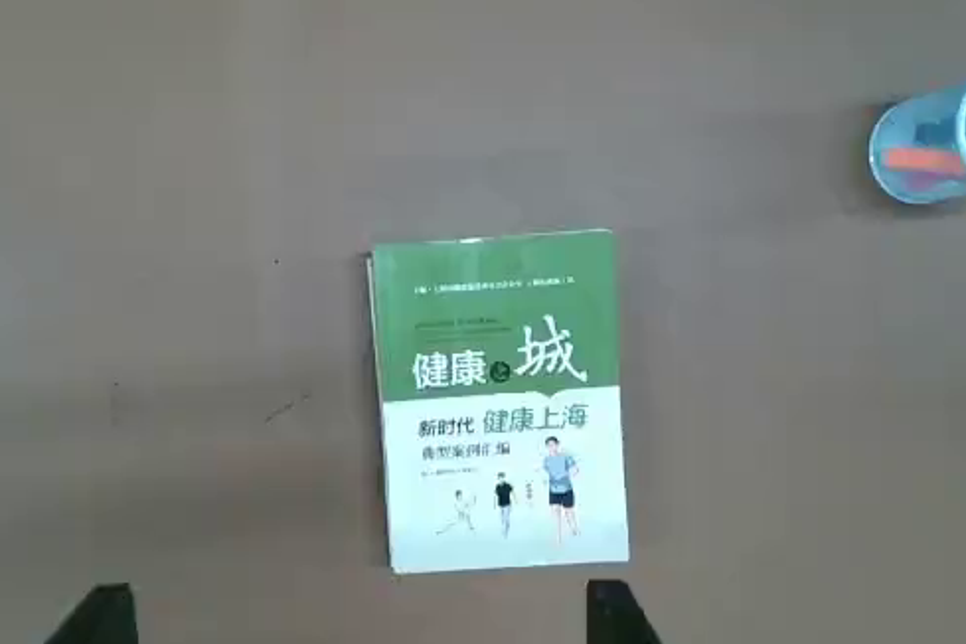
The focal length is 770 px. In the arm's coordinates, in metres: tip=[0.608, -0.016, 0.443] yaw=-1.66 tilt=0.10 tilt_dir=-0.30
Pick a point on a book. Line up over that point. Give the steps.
Book: pixel (492, 328)
Going straight down, the gripper lands at: (388, 381)
Error right in the image ~ 0.075 m
Error up in the image ~ 0.038 m
Image right, in the arm's axes = (cos(yaw), sin(yaw)) = (cos(-1.66), sin(-1.66)) = (-0.089, -0.996)
Image up, in the arm's axes = (-sin(yaw), cos(yaw)) = (0.996, -0.089)
Move = error right * image right + error up * image up = 0.075 * (-0.089, -0.996) + 0.038 * (0.996, -0.089) = (0.031, -0.078) m
Goal = tip + move = (0.608, -0.016) + (0.031, -0.078) = (0.639, -0.094) m
Distance to move = sqrt(0.031**2 + (-0.078)**2) = 0.084 m
Lined up before the move (within 0.02 m)? 0.084 >= 0.02, so no
